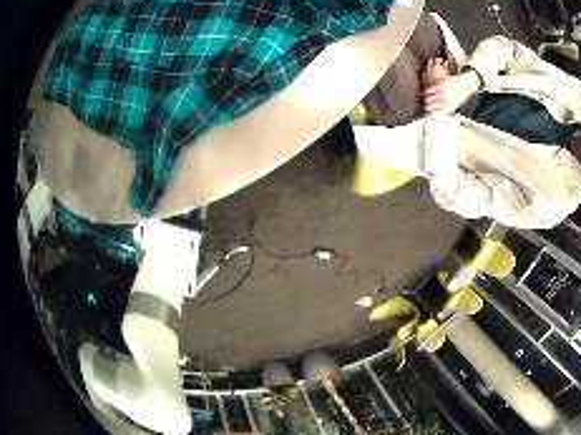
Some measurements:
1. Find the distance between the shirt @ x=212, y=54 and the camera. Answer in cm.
16.3 cm or so.
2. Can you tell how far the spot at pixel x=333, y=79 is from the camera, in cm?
The camera is 20.4 cm from the spot at pixel x=333, y=79.
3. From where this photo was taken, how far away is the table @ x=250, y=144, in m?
Around 0.239 m.
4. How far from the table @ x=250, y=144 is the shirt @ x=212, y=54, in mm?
I'd say 119 mm.
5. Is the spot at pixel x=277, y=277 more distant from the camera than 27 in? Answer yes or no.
Yes.
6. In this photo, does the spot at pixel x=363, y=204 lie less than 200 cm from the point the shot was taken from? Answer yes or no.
Yes.
